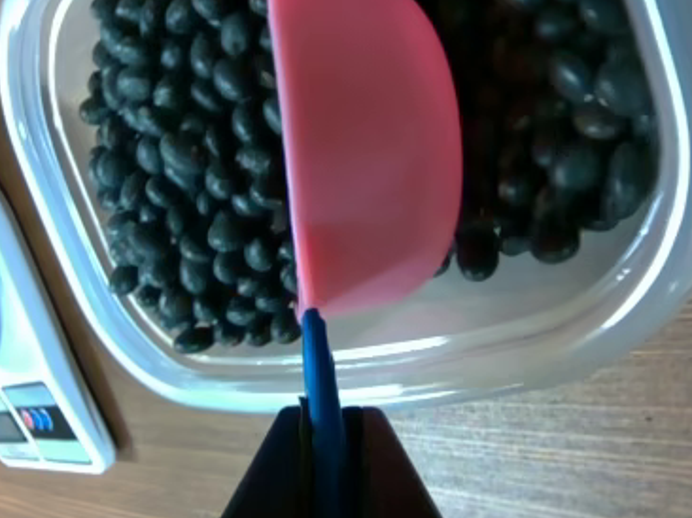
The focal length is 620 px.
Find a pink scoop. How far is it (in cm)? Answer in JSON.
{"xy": [369, 110], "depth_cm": 11.2}
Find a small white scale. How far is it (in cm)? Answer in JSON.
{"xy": [16, 377], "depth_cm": 35.0}
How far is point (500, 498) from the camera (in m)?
0.20
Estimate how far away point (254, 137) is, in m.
0.13
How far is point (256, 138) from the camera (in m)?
0.13
